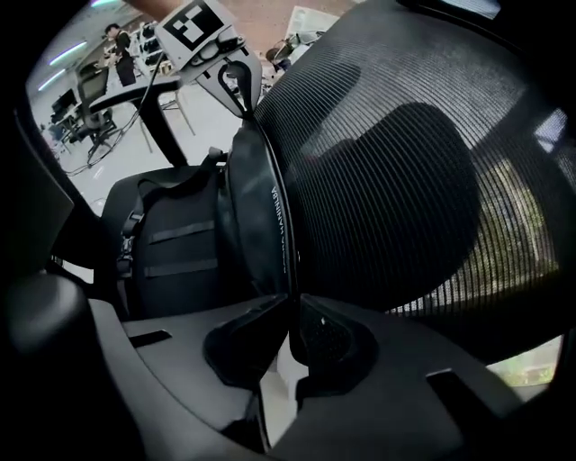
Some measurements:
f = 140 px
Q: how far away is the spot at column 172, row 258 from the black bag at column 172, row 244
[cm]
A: About 3.2 cm
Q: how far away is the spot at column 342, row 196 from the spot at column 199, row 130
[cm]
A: About 174.9 cm
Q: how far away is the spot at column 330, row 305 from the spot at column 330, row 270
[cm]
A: About 4.8 cm
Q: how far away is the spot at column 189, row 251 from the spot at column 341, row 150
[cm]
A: About 33.1 cm
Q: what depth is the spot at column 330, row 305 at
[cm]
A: About 8.3 cm
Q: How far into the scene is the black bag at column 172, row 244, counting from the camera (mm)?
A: About 242 mm
